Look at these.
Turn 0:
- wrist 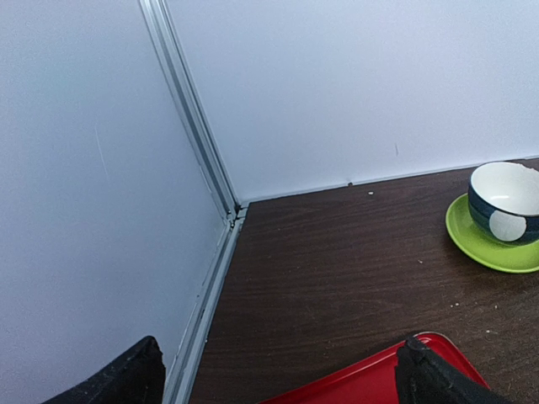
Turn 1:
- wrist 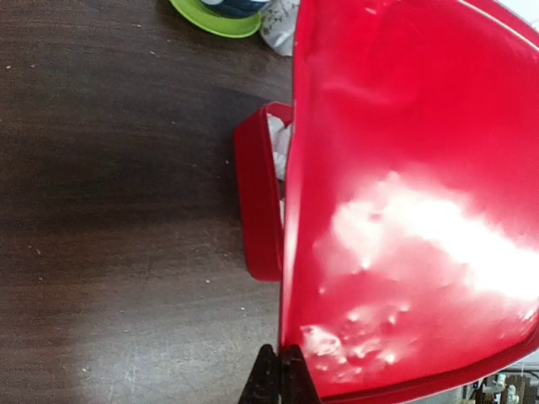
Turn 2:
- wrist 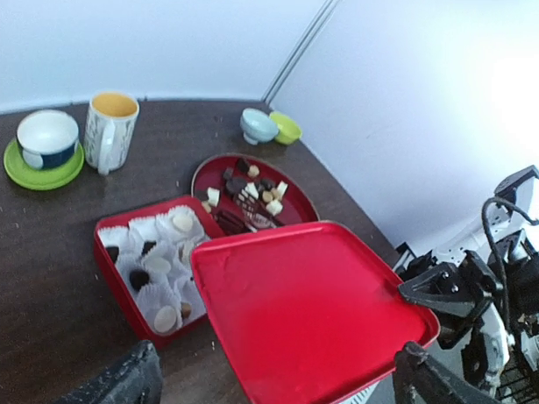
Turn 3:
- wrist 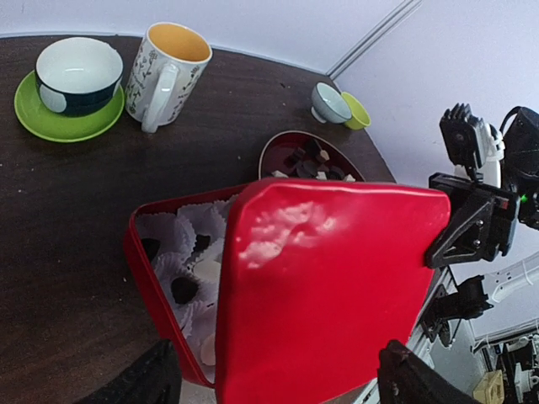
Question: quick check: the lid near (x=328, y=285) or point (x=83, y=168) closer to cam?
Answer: The lid near (x=328, y=285)

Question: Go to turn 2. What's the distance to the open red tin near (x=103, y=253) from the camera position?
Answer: 337 mm

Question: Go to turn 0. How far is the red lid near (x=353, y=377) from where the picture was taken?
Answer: 201 mm

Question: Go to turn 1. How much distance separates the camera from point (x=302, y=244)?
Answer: 109 mm

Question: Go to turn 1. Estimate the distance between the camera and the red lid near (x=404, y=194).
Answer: 112 mm

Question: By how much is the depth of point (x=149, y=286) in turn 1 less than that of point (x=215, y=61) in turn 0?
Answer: 175 mm

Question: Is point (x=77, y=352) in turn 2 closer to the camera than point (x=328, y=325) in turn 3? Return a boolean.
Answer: False

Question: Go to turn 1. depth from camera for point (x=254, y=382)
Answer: 68 mm

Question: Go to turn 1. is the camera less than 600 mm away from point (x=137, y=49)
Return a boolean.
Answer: True

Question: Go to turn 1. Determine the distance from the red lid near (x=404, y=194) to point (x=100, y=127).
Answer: 248 mm

